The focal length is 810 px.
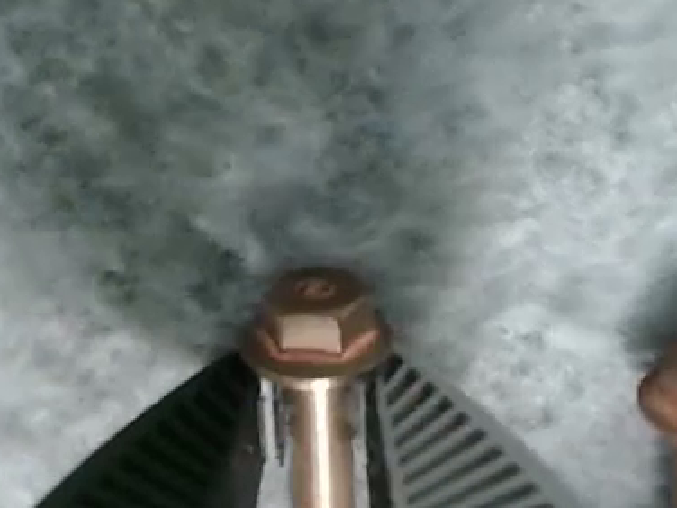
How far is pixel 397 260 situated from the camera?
11.7 cm

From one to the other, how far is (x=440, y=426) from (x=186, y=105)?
52 mm

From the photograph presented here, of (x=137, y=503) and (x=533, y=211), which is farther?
(x=533, y=211)

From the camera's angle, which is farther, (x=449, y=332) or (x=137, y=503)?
(x=449, y=332)

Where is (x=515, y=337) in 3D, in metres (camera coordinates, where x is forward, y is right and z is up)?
(0.123, 0.027, -0.013)

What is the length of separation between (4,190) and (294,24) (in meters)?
0.044

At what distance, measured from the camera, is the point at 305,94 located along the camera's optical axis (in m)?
0.108

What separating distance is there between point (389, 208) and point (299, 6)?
0.030 m

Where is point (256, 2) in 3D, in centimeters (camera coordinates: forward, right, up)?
(10.3, -1.0, 3.2)

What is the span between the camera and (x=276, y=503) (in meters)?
0.128

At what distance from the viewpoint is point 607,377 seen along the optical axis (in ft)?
0.420

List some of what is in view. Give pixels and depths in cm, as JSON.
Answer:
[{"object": "copper bolt", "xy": [319, 436], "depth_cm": 10.6}]

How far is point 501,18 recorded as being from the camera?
108mm

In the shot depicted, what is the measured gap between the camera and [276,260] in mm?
114

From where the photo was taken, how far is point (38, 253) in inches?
4.29

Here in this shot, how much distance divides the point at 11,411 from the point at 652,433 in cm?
9.9

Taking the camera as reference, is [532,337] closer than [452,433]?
No

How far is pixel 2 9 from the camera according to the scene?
3.89 inches
